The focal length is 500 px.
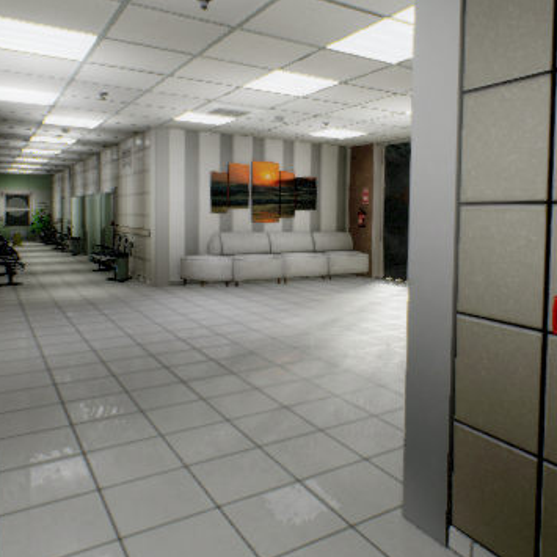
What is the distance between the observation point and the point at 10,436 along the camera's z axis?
144 inches

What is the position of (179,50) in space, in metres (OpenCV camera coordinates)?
(-1.05, -2.47, 5.29)

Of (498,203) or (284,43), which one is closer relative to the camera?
(498,203)

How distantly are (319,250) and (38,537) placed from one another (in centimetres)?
1010

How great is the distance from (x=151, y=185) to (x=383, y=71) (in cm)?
619

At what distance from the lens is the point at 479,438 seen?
2.24m

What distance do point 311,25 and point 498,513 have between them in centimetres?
408

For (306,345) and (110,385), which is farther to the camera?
(306,345)

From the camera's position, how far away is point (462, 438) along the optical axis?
232 cm

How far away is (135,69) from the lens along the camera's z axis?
20.1 ft

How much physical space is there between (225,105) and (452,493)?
22.3 ft

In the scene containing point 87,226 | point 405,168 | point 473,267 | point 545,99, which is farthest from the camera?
point 87,226

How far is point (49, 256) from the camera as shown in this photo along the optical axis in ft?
57.0

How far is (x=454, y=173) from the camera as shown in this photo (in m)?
2.20

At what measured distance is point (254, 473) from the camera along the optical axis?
3.13 meters

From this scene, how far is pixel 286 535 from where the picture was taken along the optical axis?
2541mm

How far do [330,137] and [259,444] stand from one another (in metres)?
8.82

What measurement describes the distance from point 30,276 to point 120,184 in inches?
122

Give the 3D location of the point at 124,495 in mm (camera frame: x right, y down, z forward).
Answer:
(-830, 1169, 2919)

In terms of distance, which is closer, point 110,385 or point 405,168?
point 110,385

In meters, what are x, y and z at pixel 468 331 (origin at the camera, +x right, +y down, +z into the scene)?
(0.86, 0.23, 2.24)

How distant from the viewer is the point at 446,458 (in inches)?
93.6

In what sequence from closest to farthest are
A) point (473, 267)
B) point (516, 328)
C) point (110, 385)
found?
point (516, 328), point (473, 267), point (110, 385)
